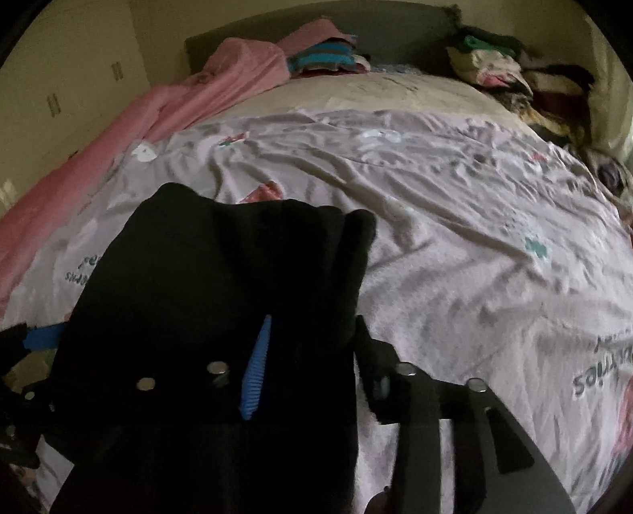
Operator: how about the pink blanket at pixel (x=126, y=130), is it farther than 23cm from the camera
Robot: Yes
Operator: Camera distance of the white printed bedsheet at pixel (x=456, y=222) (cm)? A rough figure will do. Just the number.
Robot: 20
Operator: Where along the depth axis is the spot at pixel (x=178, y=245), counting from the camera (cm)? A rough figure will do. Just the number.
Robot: 15
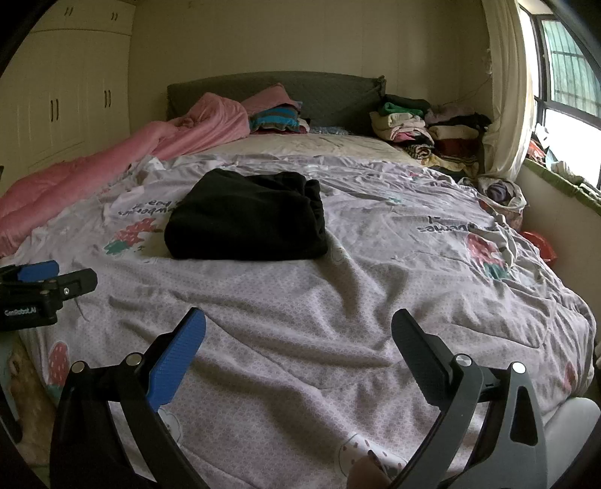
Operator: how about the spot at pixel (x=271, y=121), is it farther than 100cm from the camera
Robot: Yes
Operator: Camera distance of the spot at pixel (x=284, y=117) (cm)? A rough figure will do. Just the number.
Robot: 158
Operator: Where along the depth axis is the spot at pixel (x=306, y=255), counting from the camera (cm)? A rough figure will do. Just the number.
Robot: 27
